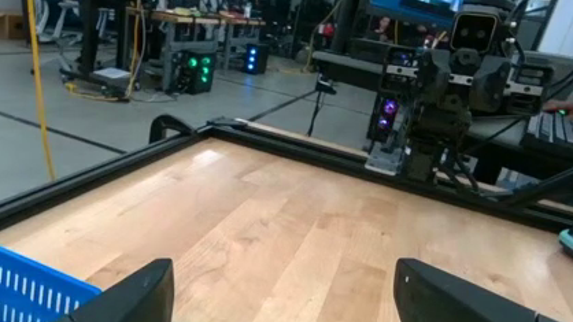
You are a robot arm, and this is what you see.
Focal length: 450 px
- If I drew a straight line from the spot at pixel 51,37 to the spot at pixel 331,92, how long would it be? Answer in centimetres. No need to be exact.
- 427 centimetres
- If I drew a straight line from the spot at pixel 6,163 to the spot at pixel 78,59, how long would it be? Answer in centimetres. No need to be exact.
- 223 centimetres
- If I drew a straight line from the spot at pixel 144,84 to the spot at pixel 74,241, how long would it be? Answer in centimetres. No need to be exact.
- 471 centimetres
- Quick sanity check: the spot at pixel 6,163 more than 100 centimetres out from the camera? Answer yes or no.
- yes
- I'd like the distance from the camera to the spot at pixel 74,241. Answer in centimetres. No need to be exact.
- 40 centimetres
- Where along the depth axis is the spot at pixel 78,59, counting from the camera? Answer in centimetres. No need to be exact.
- 429 centimetres
- distance from camera to the spot at pixel 51,37? Answer in centimetres. No need to be exact.
- 455 centimetres
